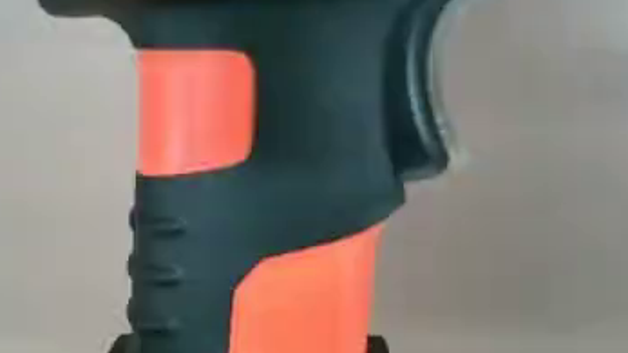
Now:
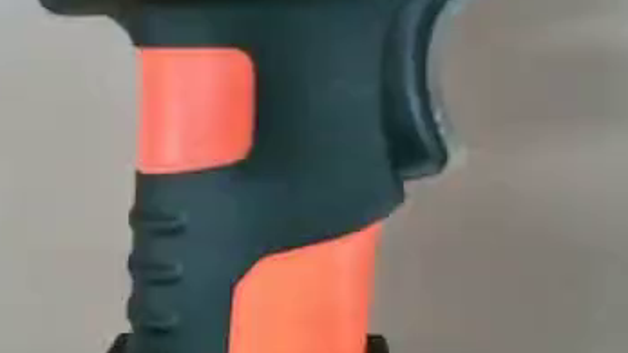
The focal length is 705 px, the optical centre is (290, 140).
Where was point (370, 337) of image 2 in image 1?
on the gripper
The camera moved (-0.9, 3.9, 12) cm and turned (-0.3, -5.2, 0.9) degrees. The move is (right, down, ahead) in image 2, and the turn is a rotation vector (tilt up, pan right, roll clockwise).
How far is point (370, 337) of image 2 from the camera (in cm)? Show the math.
Same point in image 1: it moves with the camera, so can't triangulate
Depth: about 13.9 cm
